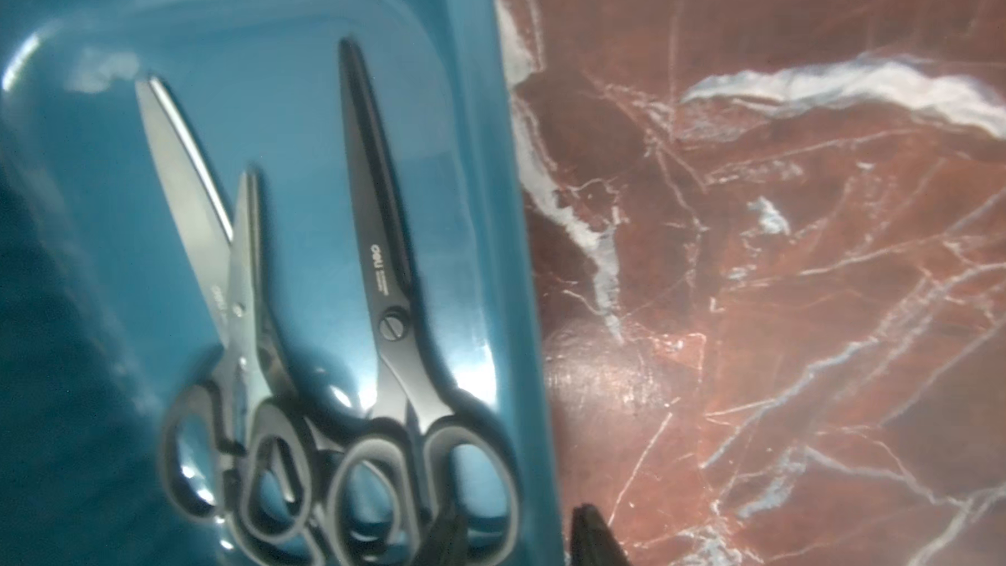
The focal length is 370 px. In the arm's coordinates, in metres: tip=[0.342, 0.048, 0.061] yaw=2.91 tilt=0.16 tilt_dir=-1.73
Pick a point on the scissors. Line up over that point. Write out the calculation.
Scissors: at (264, 436)
Where the gripper would land: (520, 413)
Offset right in the image ≈ -0.091 m
Offset up in the image ≈ -0.003 m
Image right, in the arm's axes = (cos(yaw), sin(yaw)) = (cos(2.91), sin(2.91)) = (-0.973, 0.230)
Image up, in the arm's axes = (-sin(yaw), cos(yaw)) = (-0.230, -0.973)
Move = offset right · image right + offset up · image up = -0.091 · (-0.973, 0.230) + (-0.003) · (-0.230, -0.973) = (0.089, -0.018) m
New position = tip + move = (0.342, 0.048) + (0.089, -0.018) = (0.431, 0.030) m
Length of the move = √(0.089² + (-0.018)²) = 0.091 m
Lined up before the move (within 0.02 m)? 0.091 ≥ 0.02, so no
